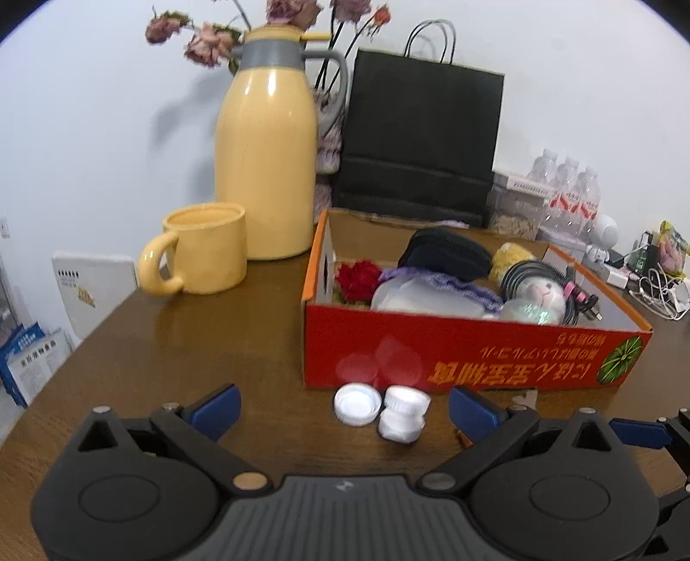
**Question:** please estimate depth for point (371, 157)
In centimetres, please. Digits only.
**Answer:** 48.1

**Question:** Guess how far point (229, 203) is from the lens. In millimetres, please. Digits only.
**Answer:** 361

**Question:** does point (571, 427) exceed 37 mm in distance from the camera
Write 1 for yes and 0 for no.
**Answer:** 1

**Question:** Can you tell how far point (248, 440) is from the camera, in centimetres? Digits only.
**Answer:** 17.7

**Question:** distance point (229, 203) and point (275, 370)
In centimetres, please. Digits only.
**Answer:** 23.6

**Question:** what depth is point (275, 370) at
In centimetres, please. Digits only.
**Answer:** 23.4

